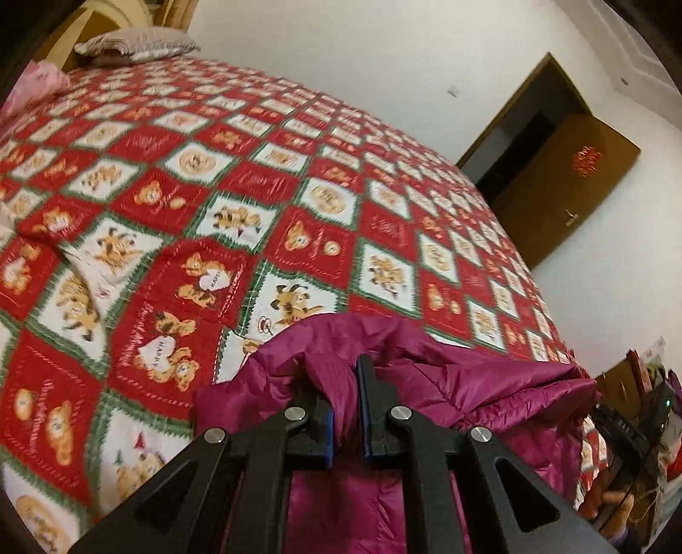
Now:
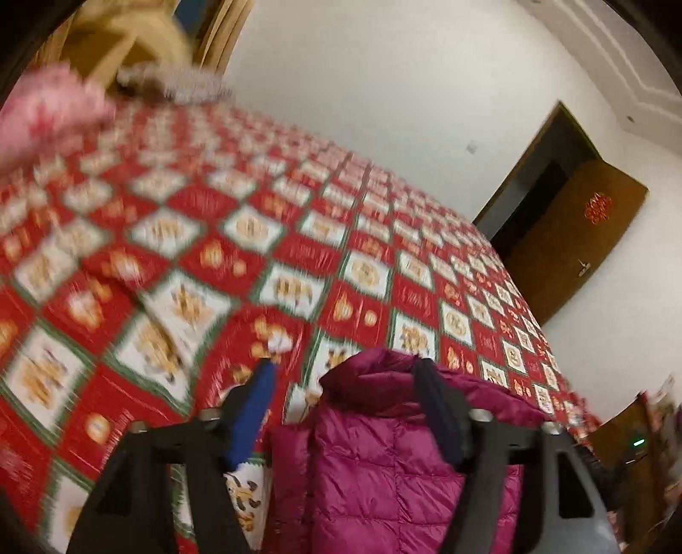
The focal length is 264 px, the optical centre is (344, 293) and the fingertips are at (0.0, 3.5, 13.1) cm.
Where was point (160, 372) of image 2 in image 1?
[77, 329]
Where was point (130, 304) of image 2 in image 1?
[55, 258]
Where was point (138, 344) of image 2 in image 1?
[58, 301]
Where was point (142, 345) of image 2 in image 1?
[62, 302]
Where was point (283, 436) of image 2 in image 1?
[211, 401]
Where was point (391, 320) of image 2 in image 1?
[358, 250]
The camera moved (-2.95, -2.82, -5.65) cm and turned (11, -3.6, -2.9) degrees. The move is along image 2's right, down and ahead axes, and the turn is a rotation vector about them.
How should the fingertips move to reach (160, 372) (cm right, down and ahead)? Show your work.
In image 1: (77, 329)
Lens distortion: too large to triangulate
Estimated depth ≈ 17.2 cm
Right of the camera ≈ -15.2 cm
Down from the camera ≈ 6.5 cm
From the fingertips = (right, down, depth) − fingertips = (-15.2, 6.5, 17.2) − (0.0, 3.5, 13.1) = (-15.2, 3.0, 4.1) cm
Between the fingers? no
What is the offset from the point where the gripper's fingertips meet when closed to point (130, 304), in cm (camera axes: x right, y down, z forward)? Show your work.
In image 1: (55, 258)
Lens distortion: too large to triangulate
Estimated depth ≈ 19.1 cm
Right of the camera ≈ -20.5 cm
Down from the camera ≈ 1.0 cm
From the fingertips = (right, down, depth) − fingertips = (-20.5, 1.0, 19.1) − (0.0, 3.5, 13.1) = (-20.5, -2.5, 6.0) cm
Between the fingers? no
